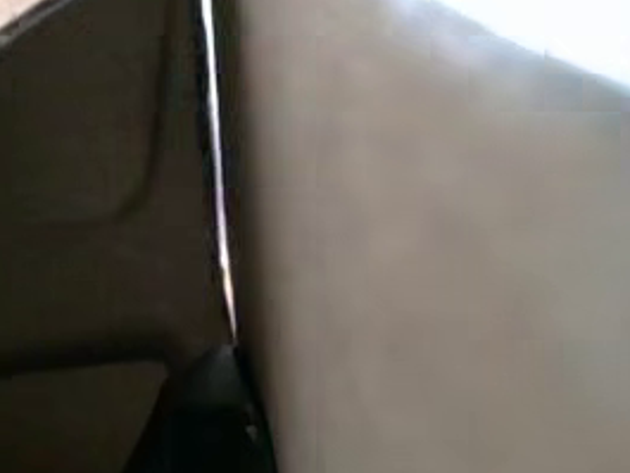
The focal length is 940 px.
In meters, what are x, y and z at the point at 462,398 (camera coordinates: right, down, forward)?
(0.008, 0.009, 0.054)

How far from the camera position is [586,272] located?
6.1cm

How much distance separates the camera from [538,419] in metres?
0.05

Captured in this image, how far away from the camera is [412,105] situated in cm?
5.8

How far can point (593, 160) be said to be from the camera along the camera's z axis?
0.207 ft

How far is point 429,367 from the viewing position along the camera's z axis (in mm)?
57

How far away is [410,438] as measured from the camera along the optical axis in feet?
0.19

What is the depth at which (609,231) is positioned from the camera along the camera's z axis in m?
0.06

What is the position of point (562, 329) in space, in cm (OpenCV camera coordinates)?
(1.4, 0.5, 5.7)

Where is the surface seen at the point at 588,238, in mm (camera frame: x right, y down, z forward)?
(17, 0, 61)

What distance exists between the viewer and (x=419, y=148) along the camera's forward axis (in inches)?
2.26

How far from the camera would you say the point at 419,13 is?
0.06 meters

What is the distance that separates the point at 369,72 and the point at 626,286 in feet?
0.07
